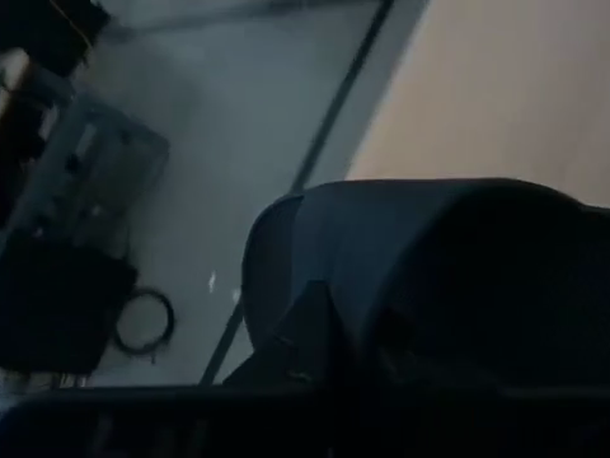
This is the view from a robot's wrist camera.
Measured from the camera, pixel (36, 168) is 218.6 centimeters away.
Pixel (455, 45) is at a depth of 19.0 centimeters.
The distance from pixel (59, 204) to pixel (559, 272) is 308.2 centimeters.
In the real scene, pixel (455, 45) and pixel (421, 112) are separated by 3.6 centimeters, point to point.
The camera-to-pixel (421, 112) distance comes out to 18.8 centimeters.
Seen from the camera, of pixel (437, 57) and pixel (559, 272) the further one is pixel (437, 57).
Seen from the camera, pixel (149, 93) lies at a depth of 271.5 centimeters.
